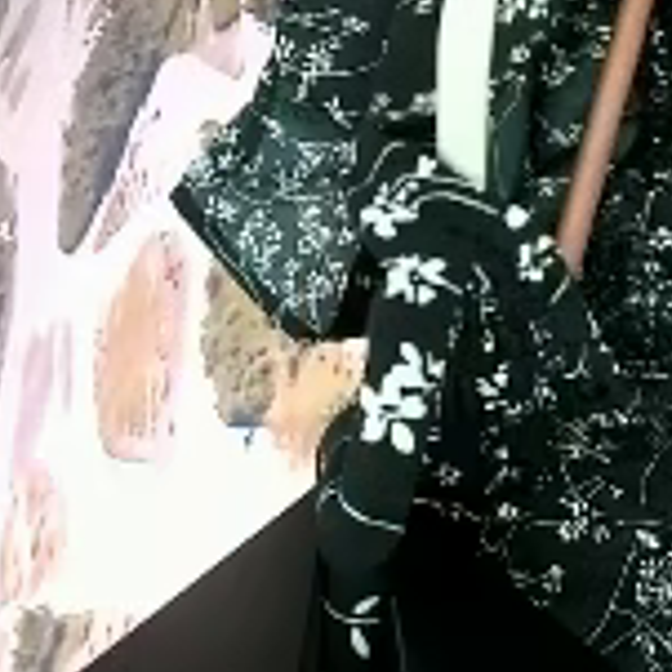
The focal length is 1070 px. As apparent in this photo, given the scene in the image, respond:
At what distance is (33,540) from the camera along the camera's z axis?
1.360 ft

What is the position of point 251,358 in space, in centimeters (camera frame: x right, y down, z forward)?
(-3.1, 0.8, 39.0)

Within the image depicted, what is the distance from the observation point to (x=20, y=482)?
1.386ft

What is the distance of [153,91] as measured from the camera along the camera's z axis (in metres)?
0.439

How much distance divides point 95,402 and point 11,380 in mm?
42

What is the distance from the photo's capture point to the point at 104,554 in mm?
402

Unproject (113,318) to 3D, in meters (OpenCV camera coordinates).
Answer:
(-0.088, -0.007, 0.424)

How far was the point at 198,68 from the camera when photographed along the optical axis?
43.1cm

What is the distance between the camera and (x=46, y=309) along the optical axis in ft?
1.430

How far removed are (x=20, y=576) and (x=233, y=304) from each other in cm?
13.4

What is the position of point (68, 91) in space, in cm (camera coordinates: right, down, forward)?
(-11.4, -10.4, 45.6)

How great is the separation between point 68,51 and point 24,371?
0.461ft

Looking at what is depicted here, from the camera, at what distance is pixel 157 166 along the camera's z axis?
0.430 m

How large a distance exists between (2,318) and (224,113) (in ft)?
0.414

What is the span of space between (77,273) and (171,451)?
8.8cm

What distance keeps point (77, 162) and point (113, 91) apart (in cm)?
3.3

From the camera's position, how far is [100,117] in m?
0.446

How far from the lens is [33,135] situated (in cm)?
45.8
